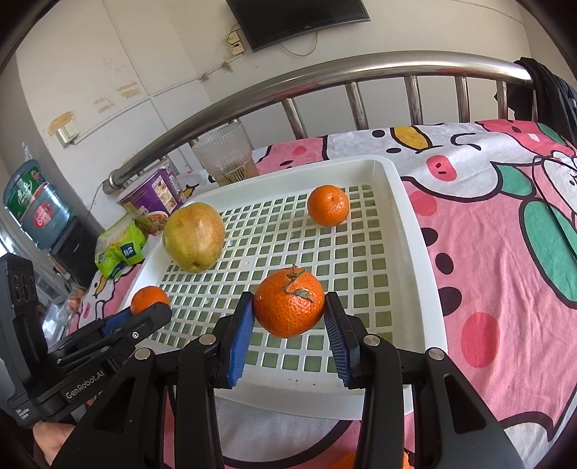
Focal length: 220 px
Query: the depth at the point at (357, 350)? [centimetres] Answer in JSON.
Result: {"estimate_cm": 7.2}
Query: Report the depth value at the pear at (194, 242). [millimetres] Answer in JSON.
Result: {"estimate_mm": 200}
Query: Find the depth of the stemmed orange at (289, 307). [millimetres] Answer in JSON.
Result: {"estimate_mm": 99}
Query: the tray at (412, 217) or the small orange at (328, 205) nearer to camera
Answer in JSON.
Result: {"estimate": "tray"}
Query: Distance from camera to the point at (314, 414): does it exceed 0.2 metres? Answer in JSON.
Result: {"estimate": false}
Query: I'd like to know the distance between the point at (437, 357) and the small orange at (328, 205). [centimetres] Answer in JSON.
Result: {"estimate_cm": 15.1}
